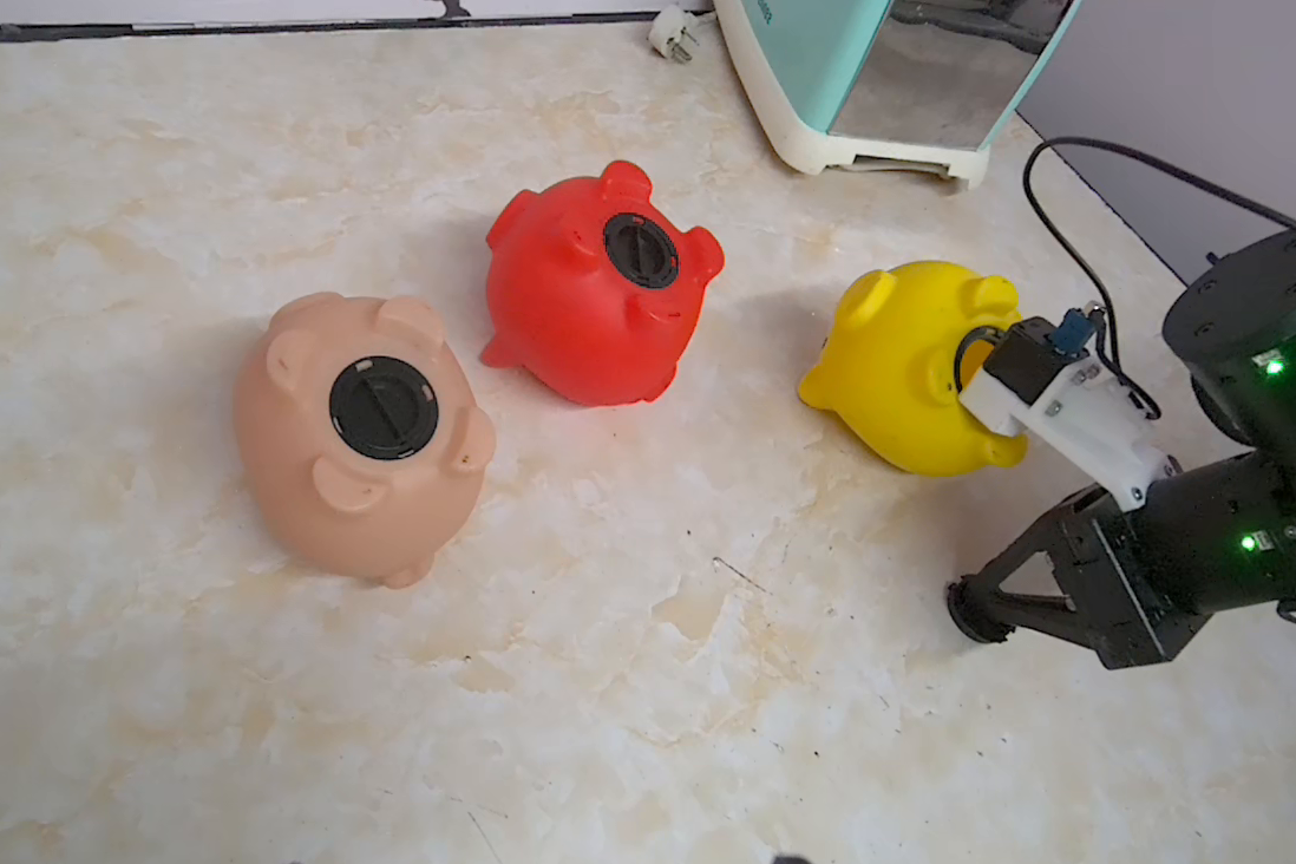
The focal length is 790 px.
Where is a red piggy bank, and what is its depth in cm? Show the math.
Location: (597, 281)
Edges: (488, 233), (695, 325)
Size in the image = √((695 - 488)² + (325 - 233)²) = 227 px
Actual size ≈ 11.6 cm
Depth = focal length × actual size / size in the image = 790 × 11.6 / 227 = 40.4 cm
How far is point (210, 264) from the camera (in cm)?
46.1
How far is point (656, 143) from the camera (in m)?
0.61
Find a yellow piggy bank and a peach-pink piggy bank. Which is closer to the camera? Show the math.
Yellow piggy bank: pixel (881, 380), depth ≈ 44.7 cm
Peach-pink piggy bank: pixel (361, 424), depth ≈ 31.4 cm
Comparison: 31.4 < 44.7
Closer: peach-pink piggy bank
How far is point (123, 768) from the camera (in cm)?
31.9
